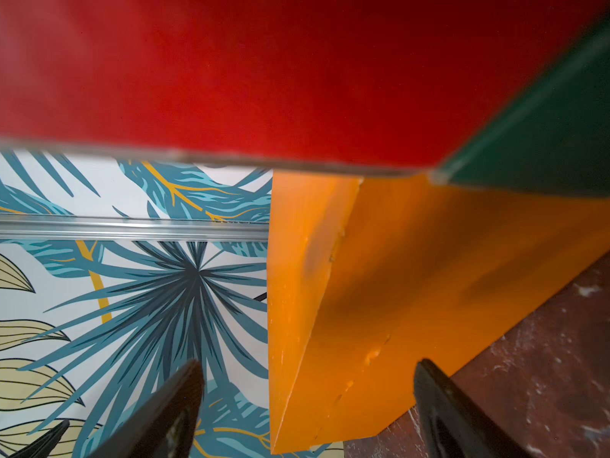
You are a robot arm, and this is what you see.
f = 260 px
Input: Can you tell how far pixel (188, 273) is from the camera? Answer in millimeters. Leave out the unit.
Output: 538
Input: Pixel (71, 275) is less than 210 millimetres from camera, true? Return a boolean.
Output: false
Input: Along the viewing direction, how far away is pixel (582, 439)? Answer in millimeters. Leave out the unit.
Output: 114
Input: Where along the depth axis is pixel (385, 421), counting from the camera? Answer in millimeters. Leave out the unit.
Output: 241
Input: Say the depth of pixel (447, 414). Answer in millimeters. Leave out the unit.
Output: 74
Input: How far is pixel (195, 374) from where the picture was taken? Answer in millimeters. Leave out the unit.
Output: 91
